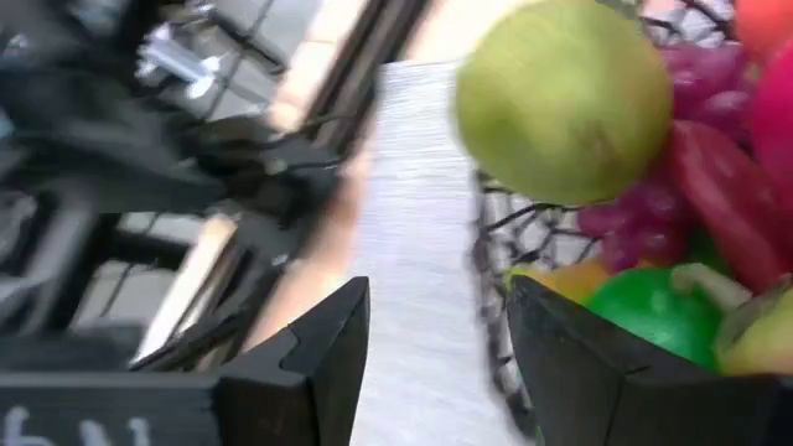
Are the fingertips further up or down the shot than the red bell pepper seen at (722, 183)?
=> The fingertips are further down in the shot.
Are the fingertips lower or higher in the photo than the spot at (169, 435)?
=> In the photo, the fingertips appear higher than the spot at (169, 435).
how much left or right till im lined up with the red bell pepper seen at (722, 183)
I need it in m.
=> Approximately 0.086 m to the right.
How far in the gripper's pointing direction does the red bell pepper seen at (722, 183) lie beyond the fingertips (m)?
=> Approx. 0.020 m.
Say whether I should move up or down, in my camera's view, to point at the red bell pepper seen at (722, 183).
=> That's a move up.
